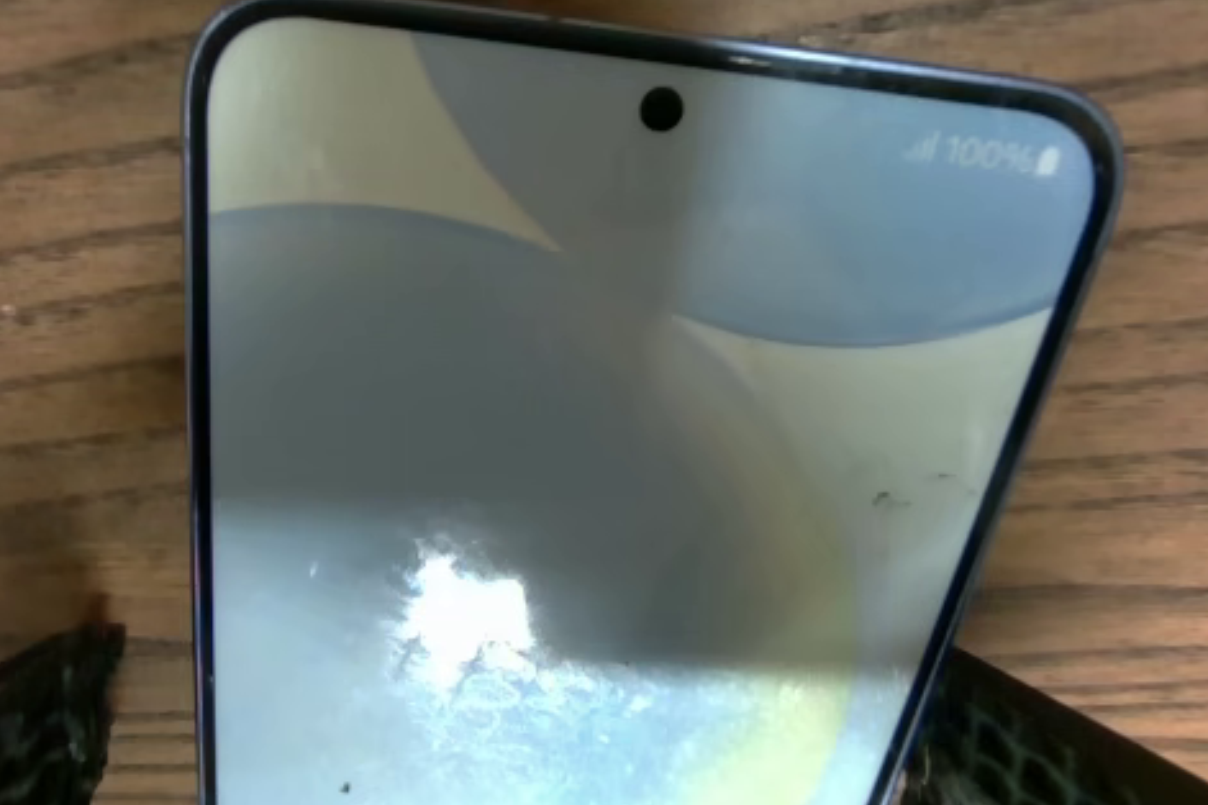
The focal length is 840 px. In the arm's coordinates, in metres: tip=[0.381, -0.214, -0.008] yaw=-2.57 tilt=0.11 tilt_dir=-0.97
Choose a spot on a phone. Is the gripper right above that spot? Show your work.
Phone: at (637, 283)
Where the gripper would land: (502, 681)
Error right in the image ≈ 0.011 m
Error up in the image ≈ 0.047 m
Image right, in the arm's axes = (cos(yaw), sin(yaw)) = (cos(-2.57), sin(-2.57)) = (-0.841, -0.541)
Image up, in the arm's axes = (-sin(yaw), cos(yaw)) = (0.541, -0.841)
Move = error right · image right + error up · image up = 0.011 · (-0.841, -0.541) + 0.047 · (0.541, -0.841) = (0.016, -0.045) m
Target = tip + move = (0.381, -0.214) + (0.016, -0.045) = (0.397, -0.259) m
Length of the move = √(0.016² + (-0.045)²) = 0.048 m
Lined up (within 0.02 m)? 0.048 ≥ 0.02, so no
